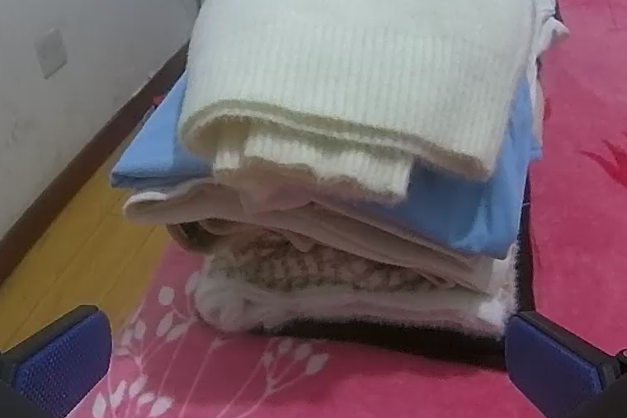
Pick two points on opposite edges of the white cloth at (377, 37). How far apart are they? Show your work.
Real span ~ 17.8 cm
Edge pixels: (199, 15), (531, 57)
Span in the image = sqrt((531 - 199)**2 + (57 - 15)**2) = 335 px
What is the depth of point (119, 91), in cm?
138.5
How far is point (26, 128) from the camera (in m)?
1.12
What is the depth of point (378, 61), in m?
0.29
